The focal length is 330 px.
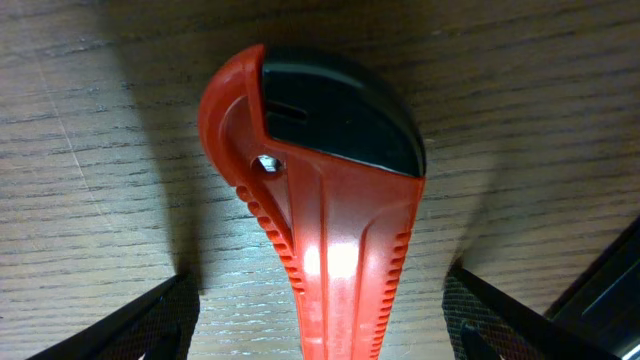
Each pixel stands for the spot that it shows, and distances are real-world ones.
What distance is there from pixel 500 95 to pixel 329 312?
6.3 cm

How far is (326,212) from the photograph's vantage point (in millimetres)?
61

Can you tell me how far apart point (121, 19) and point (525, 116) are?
7.7 centimetres

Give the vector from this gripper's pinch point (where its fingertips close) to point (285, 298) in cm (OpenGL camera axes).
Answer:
(-1.0, -0.3, -0.7)

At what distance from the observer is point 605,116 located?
6.5cm

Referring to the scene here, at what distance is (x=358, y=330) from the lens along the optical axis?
0.287ft

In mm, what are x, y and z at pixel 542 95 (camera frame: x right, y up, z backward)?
(44, 16, -62)

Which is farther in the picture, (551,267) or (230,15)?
(551,267)

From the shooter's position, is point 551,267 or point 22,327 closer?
point 551,267

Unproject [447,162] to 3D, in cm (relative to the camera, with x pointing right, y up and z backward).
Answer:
(2.9, 0.4, -7.1)

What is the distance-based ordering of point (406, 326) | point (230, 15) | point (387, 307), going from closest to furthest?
point (230, 15) < point (387, 307) < point (406, 326)

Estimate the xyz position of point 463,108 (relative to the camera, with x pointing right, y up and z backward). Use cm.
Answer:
(2.9, 1.4, -6.4)

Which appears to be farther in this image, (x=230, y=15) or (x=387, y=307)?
(x=387, y=307)

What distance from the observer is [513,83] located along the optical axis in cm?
6.1

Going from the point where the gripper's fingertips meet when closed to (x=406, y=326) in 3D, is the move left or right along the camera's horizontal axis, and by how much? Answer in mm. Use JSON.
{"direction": "right", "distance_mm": 31}

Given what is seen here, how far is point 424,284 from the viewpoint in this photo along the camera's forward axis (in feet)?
0.317

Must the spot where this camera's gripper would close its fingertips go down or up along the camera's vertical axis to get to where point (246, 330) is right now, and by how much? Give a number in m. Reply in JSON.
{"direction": "down", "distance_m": 0.018}

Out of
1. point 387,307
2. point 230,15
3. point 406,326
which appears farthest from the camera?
point 406,326

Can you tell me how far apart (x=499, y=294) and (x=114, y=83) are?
0.303 feet

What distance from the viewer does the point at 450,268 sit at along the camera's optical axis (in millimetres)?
92

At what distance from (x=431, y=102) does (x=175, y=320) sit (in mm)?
82

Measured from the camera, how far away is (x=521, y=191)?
0.076 metres

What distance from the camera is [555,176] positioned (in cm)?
7.3

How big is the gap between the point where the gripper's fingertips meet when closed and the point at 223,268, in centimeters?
2.8

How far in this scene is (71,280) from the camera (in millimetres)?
97

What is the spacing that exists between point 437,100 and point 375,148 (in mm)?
20

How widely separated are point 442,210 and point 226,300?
0.070 meters
